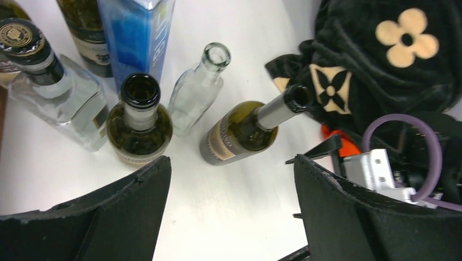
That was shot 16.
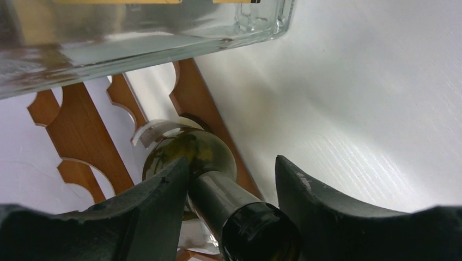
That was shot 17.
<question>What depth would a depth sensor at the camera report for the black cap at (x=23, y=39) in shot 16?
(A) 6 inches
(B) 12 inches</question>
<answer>(A) 6 inches</answer>
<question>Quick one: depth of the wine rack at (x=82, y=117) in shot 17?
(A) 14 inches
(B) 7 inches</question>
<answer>(B) 7 inches</answer>
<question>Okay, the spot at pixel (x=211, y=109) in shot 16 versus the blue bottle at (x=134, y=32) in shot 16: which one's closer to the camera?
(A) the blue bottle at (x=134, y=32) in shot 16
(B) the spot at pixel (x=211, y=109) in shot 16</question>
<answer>(A) the blue bottle at (x=134, y=32) in shot 16</answer>
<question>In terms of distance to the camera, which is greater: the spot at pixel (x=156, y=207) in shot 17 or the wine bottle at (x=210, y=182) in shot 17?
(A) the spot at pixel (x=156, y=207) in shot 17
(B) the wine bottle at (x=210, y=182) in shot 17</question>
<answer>(B) the wine bottle at (x=210, y=182) in shot 17</answer>
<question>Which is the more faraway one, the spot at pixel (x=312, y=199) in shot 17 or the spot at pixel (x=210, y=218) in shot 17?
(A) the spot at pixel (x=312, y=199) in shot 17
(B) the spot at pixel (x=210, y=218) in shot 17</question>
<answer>(B) the spot at pixel (x=210, y=218) in shot 17</answer>
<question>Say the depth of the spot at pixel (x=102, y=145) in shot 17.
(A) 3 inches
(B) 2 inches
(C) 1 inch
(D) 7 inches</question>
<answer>(D) 7 inches</answer>
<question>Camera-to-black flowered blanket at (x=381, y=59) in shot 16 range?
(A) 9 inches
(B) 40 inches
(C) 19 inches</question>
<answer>(C) 19 inches</answer>
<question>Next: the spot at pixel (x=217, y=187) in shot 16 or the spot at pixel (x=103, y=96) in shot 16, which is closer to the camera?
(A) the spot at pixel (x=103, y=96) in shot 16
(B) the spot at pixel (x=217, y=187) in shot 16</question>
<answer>(A) the spot at pixel (x=103, y=96) in shot 16</answer>
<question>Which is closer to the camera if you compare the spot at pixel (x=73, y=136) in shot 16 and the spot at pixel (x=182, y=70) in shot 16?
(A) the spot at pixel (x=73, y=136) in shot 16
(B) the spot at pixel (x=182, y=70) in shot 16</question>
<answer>(A) the spot at pixel (x=73, y=136) in shot 16</answer>
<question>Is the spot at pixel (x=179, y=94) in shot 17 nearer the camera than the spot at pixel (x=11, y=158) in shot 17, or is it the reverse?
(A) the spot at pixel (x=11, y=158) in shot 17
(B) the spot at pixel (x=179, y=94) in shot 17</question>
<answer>(B) the spot at pixel (x=179, y=94) in shot 17</answer>
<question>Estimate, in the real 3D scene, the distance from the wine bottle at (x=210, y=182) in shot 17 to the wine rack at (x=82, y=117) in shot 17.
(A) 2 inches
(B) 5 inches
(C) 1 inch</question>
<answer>(B) 5 inches</answer>
